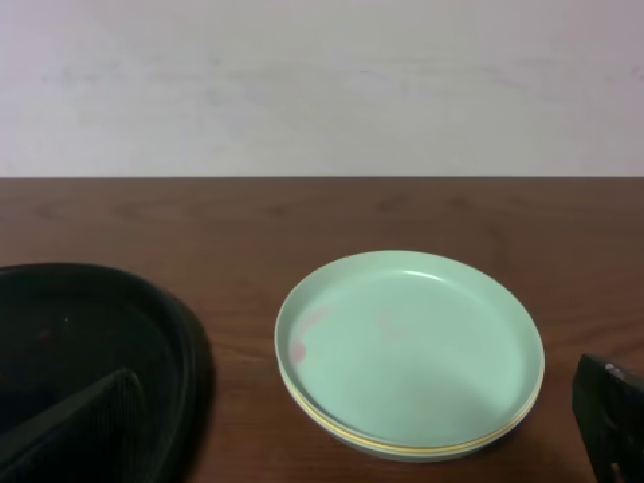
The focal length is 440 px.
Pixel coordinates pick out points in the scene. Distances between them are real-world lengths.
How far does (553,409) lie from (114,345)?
0.323 m

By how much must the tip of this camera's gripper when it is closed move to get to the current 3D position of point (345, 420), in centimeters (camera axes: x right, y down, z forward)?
(1.0, 8.0, 18.2)

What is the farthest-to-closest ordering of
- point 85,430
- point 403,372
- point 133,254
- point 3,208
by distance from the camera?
point 3,208 > point 133,254 > point 403,372 > point 85,430

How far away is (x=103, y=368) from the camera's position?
12.95 inches

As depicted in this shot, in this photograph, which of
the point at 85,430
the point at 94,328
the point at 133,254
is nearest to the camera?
the point at 85,430

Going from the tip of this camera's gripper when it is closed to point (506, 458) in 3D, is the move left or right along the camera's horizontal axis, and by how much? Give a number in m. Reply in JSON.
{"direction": "right", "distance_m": 0.105}

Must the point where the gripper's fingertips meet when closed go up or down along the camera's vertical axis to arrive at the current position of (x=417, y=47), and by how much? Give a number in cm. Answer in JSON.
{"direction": "up", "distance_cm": 27.0}

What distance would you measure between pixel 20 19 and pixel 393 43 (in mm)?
460

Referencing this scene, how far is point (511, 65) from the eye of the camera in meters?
0.519

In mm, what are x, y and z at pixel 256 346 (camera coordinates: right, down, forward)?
(-50, 83, 345)

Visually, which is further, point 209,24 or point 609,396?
point 209,24

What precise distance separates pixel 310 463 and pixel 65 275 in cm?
29.2

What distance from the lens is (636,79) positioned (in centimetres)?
51.2

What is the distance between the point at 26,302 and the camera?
1.304ft

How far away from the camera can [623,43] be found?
19.41 inches

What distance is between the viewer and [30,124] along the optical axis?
2.043ft

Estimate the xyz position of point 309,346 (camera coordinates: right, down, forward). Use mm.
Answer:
(-9, 79, 329)

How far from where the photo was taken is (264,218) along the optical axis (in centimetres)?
52.6

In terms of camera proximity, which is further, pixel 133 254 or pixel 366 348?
pixel 133 254

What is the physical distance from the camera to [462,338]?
0.330 meters

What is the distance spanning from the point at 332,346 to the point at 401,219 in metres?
0.226

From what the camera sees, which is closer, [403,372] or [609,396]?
[609,396]

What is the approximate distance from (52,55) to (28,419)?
47.3cm

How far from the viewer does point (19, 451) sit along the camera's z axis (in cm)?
6.5

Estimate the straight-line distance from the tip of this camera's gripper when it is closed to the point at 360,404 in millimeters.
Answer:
208

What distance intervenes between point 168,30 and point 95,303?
347 mm

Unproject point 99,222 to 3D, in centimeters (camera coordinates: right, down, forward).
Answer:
(-26.7, -2.3, 53.7)
